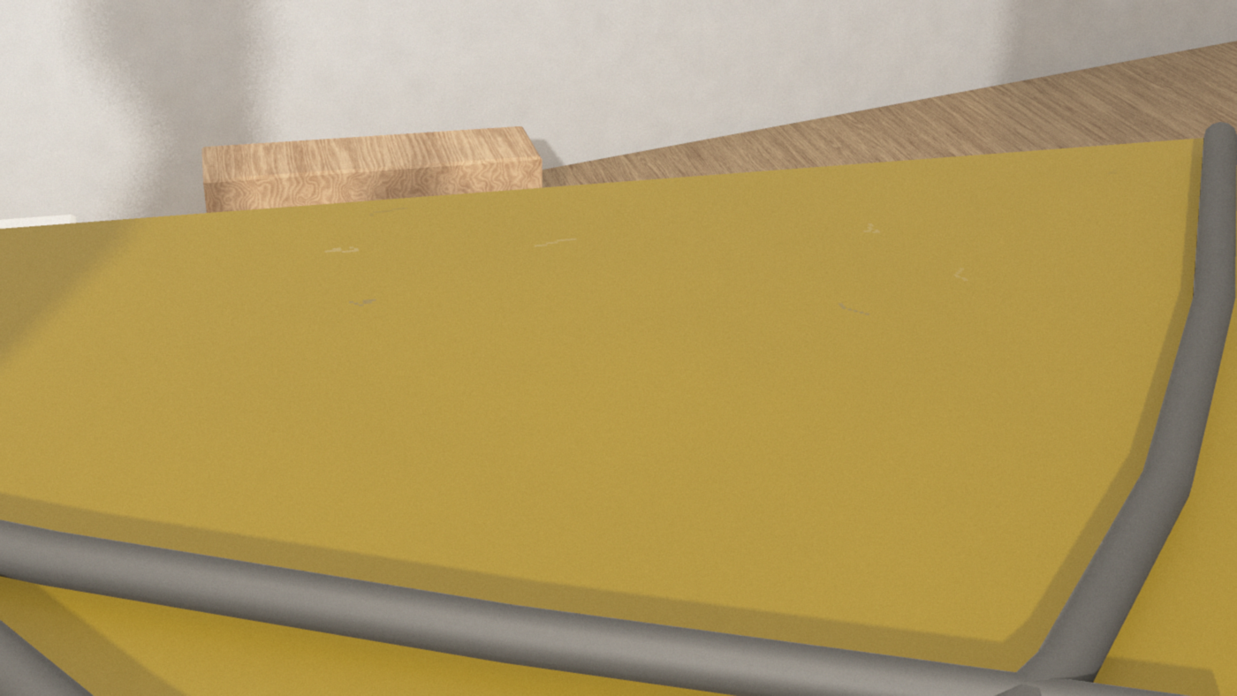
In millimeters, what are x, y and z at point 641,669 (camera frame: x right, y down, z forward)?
(2, 34, 160)

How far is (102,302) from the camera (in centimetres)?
24.2

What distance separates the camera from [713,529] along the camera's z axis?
0.189 meters

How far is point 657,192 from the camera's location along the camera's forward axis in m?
0.289

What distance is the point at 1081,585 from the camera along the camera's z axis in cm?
17.1

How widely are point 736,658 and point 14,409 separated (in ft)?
0.371

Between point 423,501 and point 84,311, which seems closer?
point 423,501

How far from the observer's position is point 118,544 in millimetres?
173

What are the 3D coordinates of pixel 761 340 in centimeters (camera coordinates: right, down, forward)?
(2.2, -0.1, 23.5)

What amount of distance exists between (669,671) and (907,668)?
25mm

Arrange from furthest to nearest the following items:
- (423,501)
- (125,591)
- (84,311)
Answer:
(84,311) > (423,501) > (125,591)

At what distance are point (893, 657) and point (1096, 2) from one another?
343.2 cm

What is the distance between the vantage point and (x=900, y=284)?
0.254 metres

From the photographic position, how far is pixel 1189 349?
0.730 ft

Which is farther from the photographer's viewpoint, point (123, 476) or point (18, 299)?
point (18, 299)

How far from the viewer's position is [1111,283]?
25.6cm

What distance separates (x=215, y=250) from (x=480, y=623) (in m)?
0.121

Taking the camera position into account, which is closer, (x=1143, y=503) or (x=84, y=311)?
(x=1143, y=503)

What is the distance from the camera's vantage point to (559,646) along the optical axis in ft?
0.528

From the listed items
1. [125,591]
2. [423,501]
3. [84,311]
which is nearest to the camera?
[125,591]

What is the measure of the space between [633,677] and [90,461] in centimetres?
8.4

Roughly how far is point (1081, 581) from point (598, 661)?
0.057 meters

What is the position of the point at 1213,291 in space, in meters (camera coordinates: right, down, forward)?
(0.094, -0.009, 0.240)
